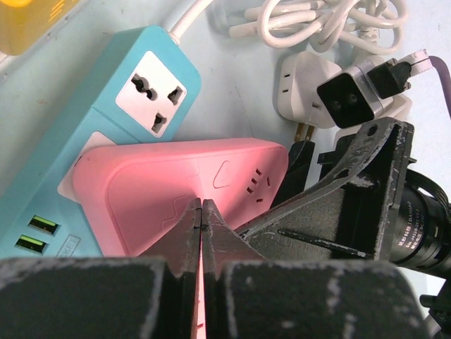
If the blue power strip @ <115, 119> tows the black-and-white adapter behind it, which way is the pair heading in the image, left or right? -> left
If one sentence says the black-and-white adapter is not left of centre and another says the black-and-white adapter is not right of centre, which sentence is correct, the second or the first? -> the first
For someone being photographed and looking back at this camera, is the white plug on their right or left? -> left
From the camera's view, which of left or right makes the statement 'the yellow socket block @ <17, 20> lies to the ___ of the white plug' true? -> left
For the slowest grab of the blue power strip @ <115, 119>, should the gripper parked at the right or left edge of the picture be used? -> right
To slide the pink triangular power strip @ <186, 176> horizontally in the image until it touches the yellow socket block @ <17, 20>, which way does the pink triangular power strip @ <186, 176> move, left or right? -> left
